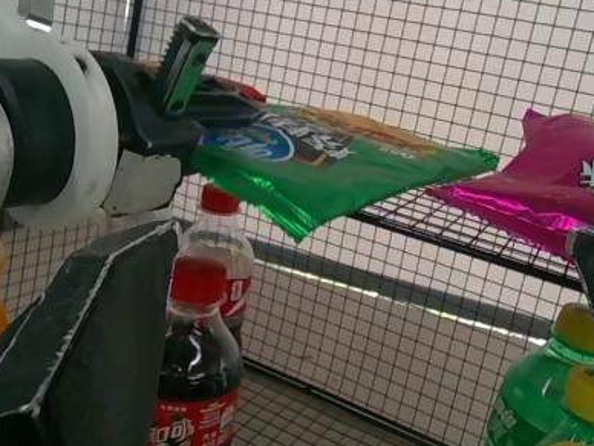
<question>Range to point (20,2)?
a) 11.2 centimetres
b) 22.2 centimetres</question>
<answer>b) 22.2 centimetres</answer>
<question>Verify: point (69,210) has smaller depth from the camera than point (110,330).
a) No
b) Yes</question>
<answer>a) No</answer>
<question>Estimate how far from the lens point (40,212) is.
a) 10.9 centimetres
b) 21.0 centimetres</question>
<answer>b) 21.0 centimetres</answer>
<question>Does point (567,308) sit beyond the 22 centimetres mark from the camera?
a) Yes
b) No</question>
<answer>a) Yes</answer>
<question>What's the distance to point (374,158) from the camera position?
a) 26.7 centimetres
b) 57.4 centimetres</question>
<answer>a) 26.7 centimetres</answer>
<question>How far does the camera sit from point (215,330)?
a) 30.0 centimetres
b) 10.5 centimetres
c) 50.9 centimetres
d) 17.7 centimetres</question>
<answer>a) 30.0 centimetres</answer>
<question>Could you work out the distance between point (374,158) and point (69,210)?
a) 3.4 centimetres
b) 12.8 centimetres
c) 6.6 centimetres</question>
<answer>b) 12.8 centimetres</answer>
